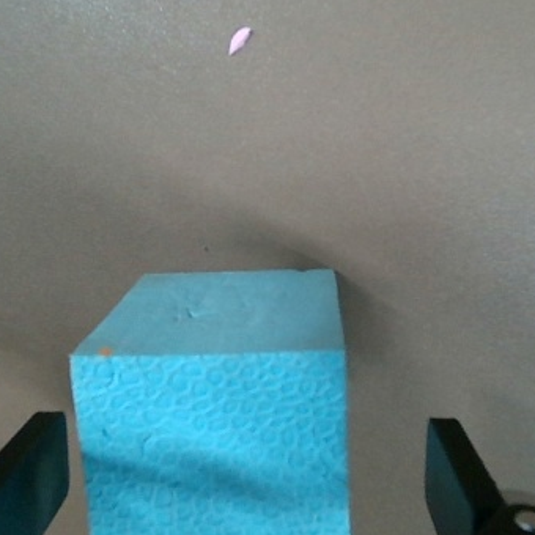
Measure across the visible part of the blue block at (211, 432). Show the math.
Real span ~ 5.7 cm
Endpoints: (79, 436), (345, 428)
Span in the image = sqrt((345 - 79)**2 + (436 - 428)**2) = 266 px
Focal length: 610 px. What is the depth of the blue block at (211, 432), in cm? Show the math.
Depth = focal length * real span / span in the image = 610 * 5.7 / 266 = 13.1 cm
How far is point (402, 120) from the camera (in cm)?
17.7
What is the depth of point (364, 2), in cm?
17.2
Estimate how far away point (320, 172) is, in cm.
18.1
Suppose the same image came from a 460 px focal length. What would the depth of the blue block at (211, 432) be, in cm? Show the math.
Depth = focal length * real span / span in the image = 460 * 5.7 / 266 = 9.9 cm
